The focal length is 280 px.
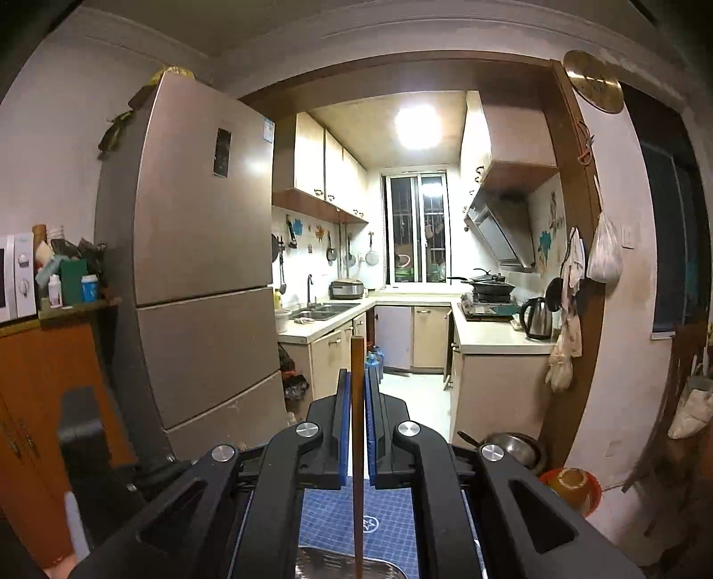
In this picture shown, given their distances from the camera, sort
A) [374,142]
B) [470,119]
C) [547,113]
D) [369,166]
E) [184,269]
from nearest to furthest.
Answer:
[184,269] < [547,113] < [470,119] < [374,142] < [369,166]

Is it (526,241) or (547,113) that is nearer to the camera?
(547,113)

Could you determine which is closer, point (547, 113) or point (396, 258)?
point (547, 113)

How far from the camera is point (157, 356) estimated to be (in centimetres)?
57.0

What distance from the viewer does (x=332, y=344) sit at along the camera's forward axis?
1.734m

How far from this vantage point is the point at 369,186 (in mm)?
3060

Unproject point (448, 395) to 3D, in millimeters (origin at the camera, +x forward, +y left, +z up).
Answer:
(2263, -836, -824)

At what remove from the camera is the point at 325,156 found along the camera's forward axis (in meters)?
1.937

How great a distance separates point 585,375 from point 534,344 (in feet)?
1.091

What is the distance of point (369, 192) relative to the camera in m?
3.069

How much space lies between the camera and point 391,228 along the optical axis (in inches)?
125.74

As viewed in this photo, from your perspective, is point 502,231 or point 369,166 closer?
point 502,231

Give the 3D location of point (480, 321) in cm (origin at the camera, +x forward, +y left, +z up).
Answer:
(164.4, -80.7, -11.8)

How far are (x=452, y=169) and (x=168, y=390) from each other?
10.749 ft

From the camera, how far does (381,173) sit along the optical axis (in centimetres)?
304.6

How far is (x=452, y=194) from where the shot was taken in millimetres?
2874

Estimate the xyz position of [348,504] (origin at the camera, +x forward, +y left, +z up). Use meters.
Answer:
(0.433, 0.014, -0.393)

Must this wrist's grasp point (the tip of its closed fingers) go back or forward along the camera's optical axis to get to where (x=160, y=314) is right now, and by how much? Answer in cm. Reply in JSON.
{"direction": "forward", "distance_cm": 45.2}

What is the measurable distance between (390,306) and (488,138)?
76.10 inches

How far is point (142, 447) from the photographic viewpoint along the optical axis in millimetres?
713

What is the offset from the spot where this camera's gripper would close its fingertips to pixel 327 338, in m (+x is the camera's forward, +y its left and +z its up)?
(1.541, 0.173, -0.176)

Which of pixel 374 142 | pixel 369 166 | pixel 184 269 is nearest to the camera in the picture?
pixel 184 269

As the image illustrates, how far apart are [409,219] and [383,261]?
0.597 meters

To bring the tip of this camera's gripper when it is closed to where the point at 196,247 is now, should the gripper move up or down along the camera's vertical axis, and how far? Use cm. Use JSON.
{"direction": "up", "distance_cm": 19.7}

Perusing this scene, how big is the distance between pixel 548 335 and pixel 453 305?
3.841 ft

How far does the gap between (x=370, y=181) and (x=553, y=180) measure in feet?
7.559

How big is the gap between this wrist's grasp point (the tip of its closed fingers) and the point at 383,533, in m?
0.431
